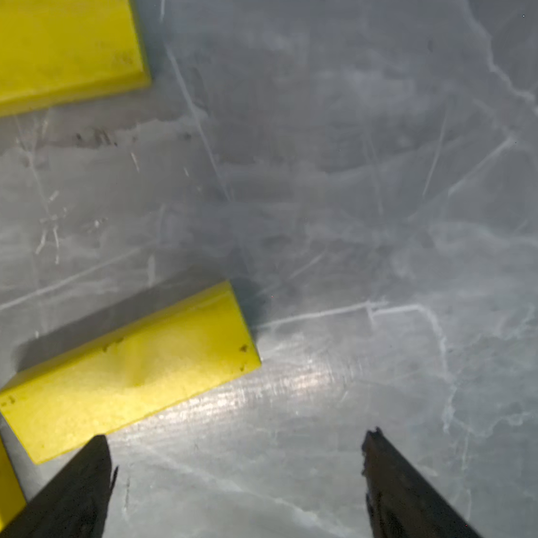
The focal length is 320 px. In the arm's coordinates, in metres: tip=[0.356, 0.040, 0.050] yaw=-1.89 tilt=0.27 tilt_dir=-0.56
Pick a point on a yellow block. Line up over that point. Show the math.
Yellow block: at (186, 350)
Spot straight below the gripper: (234, 380)
Error right in the picture ≈ -0.018 m
Error up in the picture ≈ 0.020 m
Picture right, in the arm's axes = (cos(yaw), sin(yaw)) = (cos(-1.89), sin(-1.89)) = (-0.314, -0.949)
Picture up, in the arm's axes = (-sin(yaw), cos(yaw)) = (0.949, -0.314)
Move = error right × picture right + error up × picture up = -0.018 × (-0.314, -0.949) + 0.020 × (0.949, -0.314) = (0.025, 0.011) m
Goal = tip + move = (0.356, 0.040) + (0.025, 0.011) = (0.381, 0.051) m
Distance to move = √(0.025² + 0.011²) = 0.027 m
Lined up before moving (within 0.02 m)? 0.027 ≥ 0.02, so no
